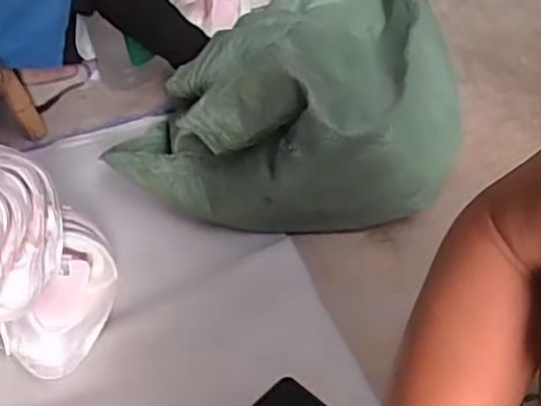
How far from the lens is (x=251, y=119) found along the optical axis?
1111 millimetres

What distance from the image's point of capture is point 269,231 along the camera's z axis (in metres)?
1.20

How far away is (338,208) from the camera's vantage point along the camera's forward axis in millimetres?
1109

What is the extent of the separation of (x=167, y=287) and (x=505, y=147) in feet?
2.20

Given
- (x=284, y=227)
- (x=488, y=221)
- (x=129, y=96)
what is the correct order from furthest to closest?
1. (x=129, y=96)
2. (x=284, y=227)
3. (x=488, y=221)

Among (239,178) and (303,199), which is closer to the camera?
(303,199)

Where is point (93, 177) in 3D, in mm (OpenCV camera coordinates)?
(-337, -48, 1297)

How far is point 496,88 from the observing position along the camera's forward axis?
141.7cm

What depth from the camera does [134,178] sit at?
1255mm

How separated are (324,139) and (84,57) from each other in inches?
37.31

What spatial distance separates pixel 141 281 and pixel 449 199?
1.769 ft

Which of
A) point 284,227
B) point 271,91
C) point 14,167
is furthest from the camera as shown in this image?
point 284,227

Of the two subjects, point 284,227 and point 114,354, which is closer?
point 114,354

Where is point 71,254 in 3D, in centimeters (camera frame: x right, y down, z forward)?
(-33.2, 8.6, 113.8)

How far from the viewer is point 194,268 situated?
113.6 centimetres

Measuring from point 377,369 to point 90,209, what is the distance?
616mm

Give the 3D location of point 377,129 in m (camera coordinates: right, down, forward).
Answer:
(0.169, -0.116, 1.056)

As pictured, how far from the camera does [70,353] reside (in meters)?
1.03

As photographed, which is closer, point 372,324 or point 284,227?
point 372,324

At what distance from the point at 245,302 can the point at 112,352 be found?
0.21 m

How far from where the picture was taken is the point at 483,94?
1.38m

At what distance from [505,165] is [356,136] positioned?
0.37 meters

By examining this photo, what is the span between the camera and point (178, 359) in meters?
1.01
